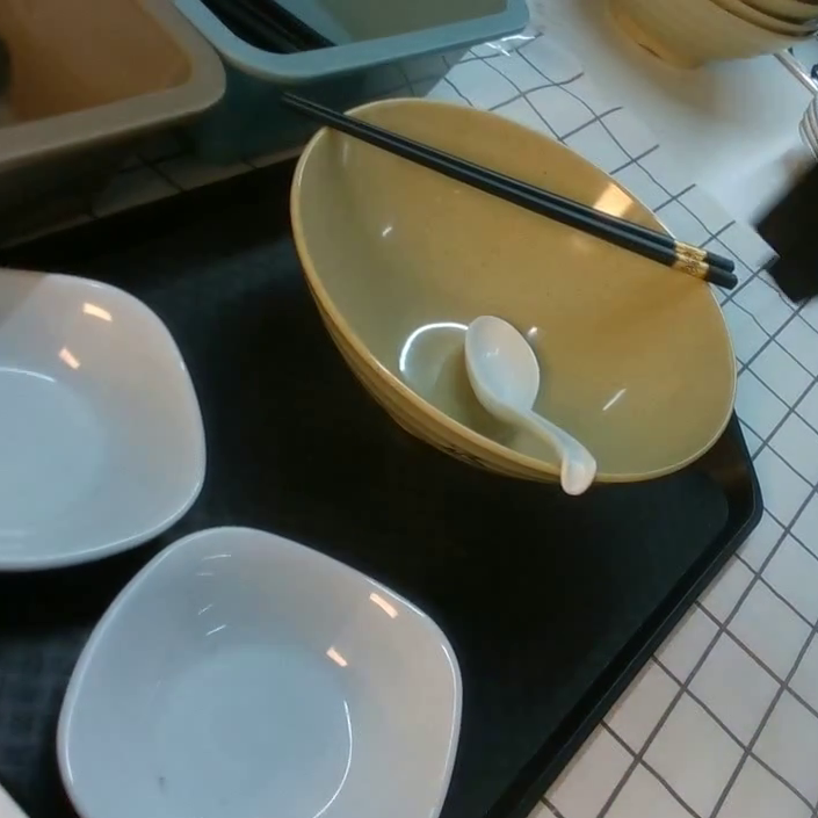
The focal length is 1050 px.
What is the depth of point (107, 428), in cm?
40.7
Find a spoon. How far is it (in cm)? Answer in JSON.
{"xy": [496, 349], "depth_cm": 54.3}
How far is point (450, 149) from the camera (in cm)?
53.4
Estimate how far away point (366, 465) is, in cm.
47.5
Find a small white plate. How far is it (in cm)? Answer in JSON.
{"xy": [263, 706], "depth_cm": 38.4}
